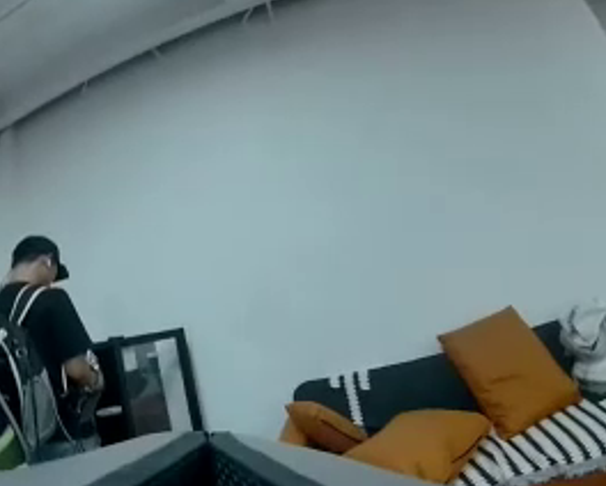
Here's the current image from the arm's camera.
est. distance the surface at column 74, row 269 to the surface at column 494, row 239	224 cm
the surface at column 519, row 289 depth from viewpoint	156 cm
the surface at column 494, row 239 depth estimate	159 cm
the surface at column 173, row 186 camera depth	176 cm
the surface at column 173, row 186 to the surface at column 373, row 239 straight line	106 cm
